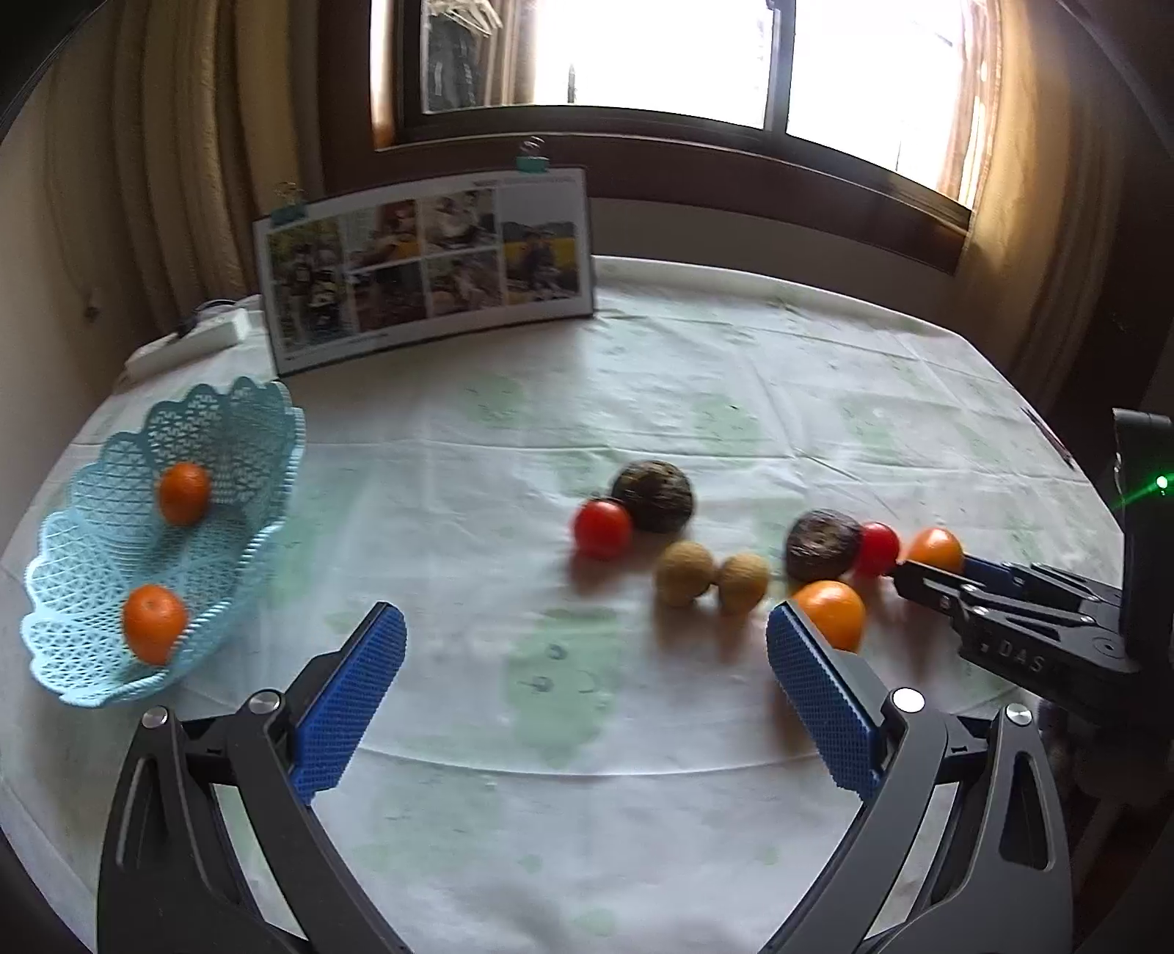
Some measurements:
Prompt: Pick the item nearer the photo's left edge: the white power strip seen at x=226, y=329 or the orange seen at x=829, y=604?
Response: the white power strip

Prompt: In a re-render with exponential distance fog, which would show weaker contrast, the tomato seen at x=601, y=528 or the white power strip seen at x=226, y=329?
Response: the white power strip

Prompt: If the tomato seen at x=601, y=528 and the white power strip seen at x=226, y=329 were slid sideways until both sat on one line of sight from the camera, which would be hidden behind the other, the white power strip seen at x=226, y=329 or the tomato seen at x=601, y=528?
Response: the white power strip

Prompt: If the image's left-right axis were kept as is, which side of the tomato seen at x=601, y=528 would the white power strip seen at x=226, y=329 be on: left or right?
Response: left

Prompt: Does the orange seen at x=829, y=604 appear somewhere other than left of the photo's centre?
Response: yes

